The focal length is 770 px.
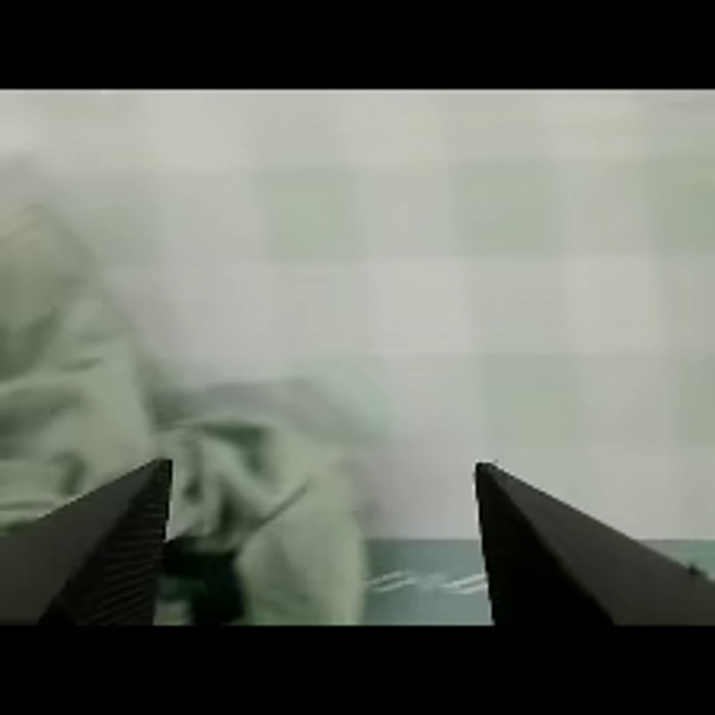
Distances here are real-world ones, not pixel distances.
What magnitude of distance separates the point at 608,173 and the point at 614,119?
0.022 m

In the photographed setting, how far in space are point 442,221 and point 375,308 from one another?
0.044m

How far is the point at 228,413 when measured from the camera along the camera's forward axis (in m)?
0.313

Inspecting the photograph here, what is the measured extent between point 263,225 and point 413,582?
0.160 m

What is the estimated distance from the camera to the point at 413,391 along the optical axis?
312 mm

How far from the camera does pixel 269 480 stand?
0.306 m

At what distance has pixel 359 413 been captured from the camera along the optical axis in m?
0.313

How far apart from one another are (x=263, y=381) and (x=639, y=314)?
6.11 inches

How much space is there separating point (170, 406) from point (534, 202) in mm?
169

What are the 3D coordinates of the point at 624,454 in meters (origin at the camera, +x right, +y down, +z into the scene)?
(0.119, 0.035, 0.314)

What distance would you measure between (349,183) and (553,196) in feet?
0.269

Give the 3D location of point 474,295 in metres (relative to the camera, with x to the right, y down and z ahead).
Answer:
(0.057, -0.030, 0.310)

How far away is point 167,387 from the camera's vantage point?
0.313 metres

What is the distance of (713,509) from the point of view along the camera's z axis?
316mm

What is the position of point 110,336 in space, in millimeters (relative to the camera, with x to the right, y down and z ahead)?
(-90, -13, 310)

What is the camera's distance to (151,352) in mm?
311

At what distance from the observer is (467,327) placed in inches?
12.22

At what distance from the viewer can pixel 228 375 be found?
0.312 meters
